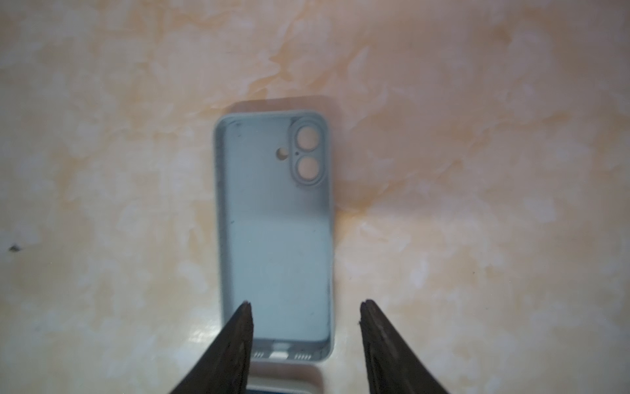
### For my lab report, what is the width of the pale blue case located at (x=274, y=208)?
Around 0.075 m.

### What's the overall length of the pale blue case located at (x=274, y=208)?
Around 0.154 m.

